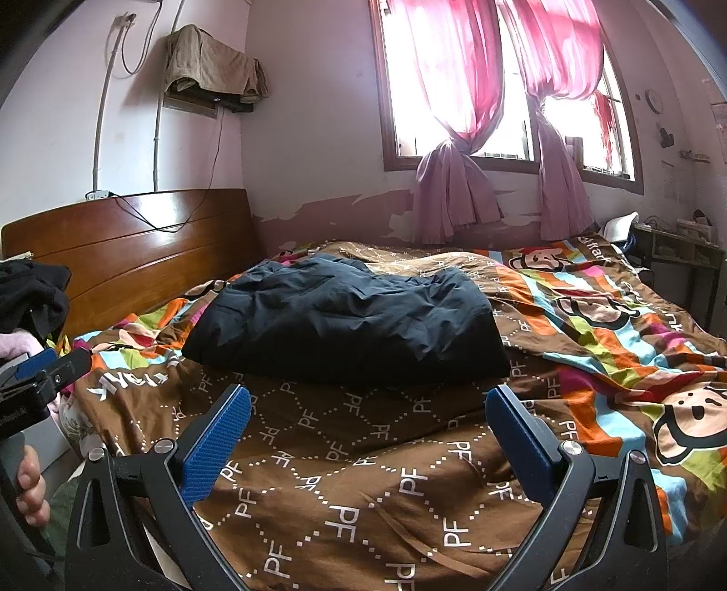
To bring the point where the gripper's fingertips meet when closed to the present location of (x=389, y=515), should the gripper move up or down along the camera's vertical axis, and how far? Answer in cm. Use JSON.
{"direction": "down", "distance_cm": 12.9}

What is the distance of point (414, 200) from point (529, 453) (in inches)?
57.28

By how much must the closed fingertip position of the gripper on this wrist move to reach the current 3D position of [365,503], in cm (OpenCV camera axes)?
(-0.1, 12.3, 4.8)

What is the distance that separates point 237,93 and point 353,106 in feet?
2.39

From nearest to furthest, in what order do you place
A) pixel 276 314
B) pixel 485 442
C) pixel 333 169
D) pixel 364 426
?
pixel 485 442 → pixel 364 426 → pixel 276 314 → pixel 333 169

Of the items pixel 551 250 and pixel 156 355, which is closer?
pixel 156 355

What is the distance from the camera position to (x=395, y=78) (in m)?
1.21

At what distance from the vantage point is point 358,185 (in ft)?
4.90

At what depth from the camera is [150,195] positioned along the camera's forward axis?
844 millimetres

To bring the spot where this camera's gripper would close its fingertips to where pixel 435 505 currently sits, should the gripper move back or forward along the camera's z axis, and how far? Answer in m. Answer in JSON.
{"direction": "forward", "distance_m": 0.048}

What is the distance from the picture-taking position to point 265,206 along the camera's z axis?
1.66m

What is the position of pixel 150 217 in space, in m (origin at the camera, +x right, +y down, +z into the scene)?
(-0.911, -0.360, 0.861)

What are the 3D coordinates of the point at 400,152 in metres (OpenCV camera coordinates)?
(0.201, -0.859, 1.396)

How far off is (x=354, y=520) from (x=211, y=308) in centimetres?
42.7

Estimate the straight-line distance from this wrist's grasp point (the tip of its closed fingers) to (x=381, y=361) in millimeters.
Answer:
233

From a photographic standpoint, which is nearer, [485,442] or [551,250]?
[485,442]

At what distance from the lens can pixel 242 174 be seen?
160.4 cm

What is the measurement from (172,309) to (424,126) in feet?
5.02

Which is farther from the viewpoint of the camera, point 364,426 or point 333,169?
point 333,169

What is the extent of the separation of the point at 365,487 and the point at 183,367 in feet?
1.37

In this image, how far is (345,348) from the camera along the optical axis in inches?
14.40

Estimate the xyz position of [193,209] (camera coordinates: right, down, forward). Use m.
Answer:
(-0.862, -0.466, 1.124)

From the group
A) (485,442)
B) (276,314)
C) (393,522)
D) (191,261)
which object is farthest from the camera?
(191,261)

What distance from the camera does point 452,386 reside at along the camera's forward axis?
0.35m

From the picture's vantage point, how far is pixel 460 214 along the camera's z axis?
1310mm

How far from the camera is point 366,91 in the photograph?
4.203 ft

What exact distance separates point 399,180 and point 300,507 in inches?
60.44
